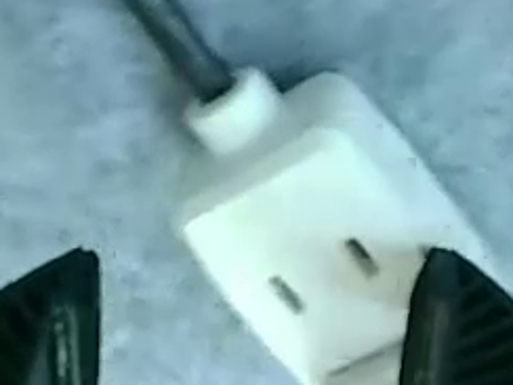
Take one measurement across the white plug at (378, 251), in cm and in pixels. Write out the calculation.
Real size ≈ 3.1 cm
Edge pixels: (263, 341), (448, 198)
Size in the image = √((448 - 263)² + (341 - 198)²) = 234 px
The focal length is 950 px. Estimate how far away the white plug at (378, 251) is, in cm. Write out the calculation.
Distance = focal length · real size / size in the image = 950 · 3.1 / 234 = 12.6 cm
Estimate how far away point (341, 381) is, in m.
0.129
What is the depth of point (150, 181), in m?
0.140
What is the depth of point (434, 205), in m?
0.124
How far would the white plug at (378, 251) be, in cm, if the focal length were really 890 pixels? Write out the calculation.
Distance = focal length · real size / size in the image = 890 · 3.1 / 234 = 11.8 cm
